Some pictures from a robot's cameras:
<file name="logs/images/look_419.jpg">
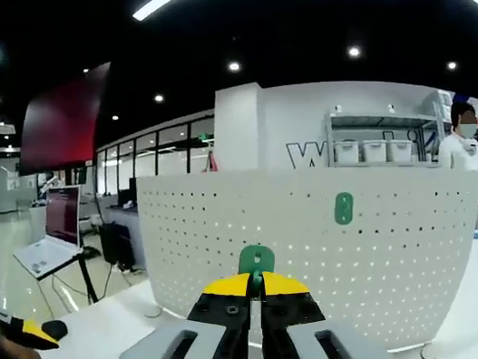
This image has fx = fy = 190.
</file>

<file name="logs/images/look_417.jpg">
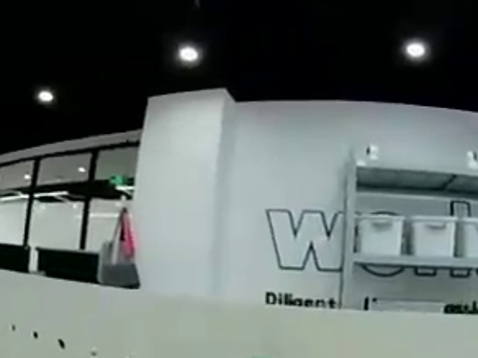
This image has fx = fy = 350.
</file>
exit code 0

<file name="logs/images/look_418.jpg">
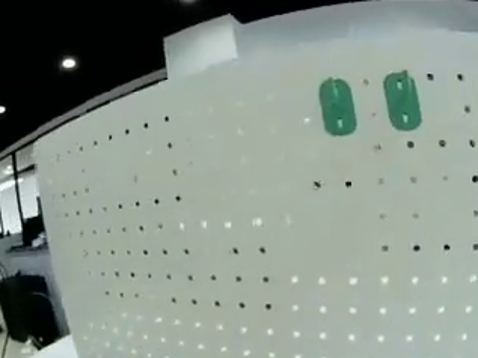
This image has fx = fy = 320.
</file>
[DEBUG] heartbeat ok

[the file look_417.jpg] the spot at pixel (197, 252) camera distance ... 2.42 meters
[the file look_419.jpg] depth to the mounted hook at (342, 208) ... 0.23 meters
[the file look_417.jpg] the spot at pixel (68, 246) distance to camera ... 3.58 meters
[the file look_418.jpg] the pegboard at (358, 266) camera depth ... 0.23 meters
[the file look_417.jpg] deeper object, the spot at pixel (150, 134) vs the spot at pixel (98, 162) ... The spot at pixel (98, 162)
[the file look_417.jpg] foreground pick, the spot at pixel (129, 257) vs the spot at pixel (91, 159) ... The spot at pixel (129, 257)
